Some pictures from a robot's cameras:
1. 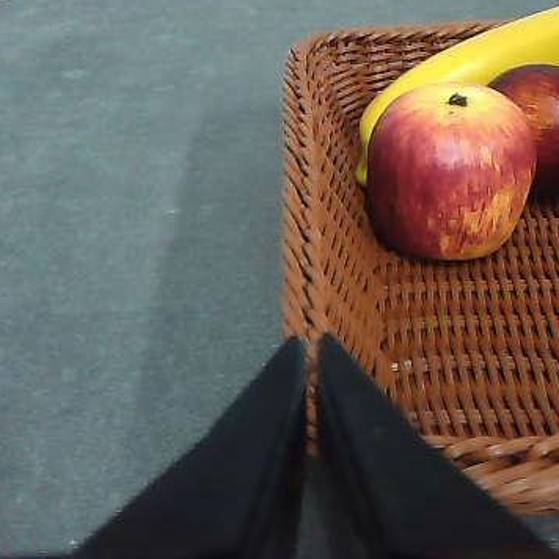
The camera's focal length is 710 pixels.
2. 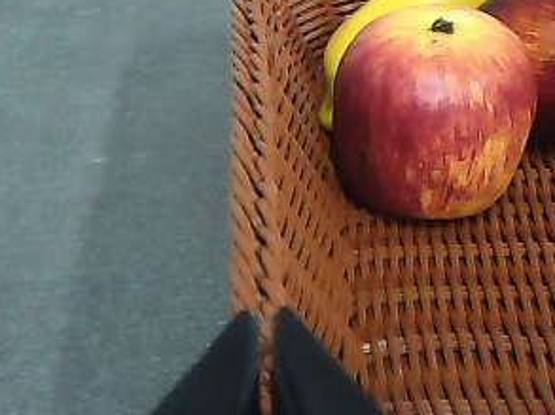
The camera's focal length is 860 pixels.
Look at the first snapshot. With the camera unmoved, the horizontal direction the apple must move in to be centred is left.
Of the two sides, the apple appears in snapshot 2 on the right.
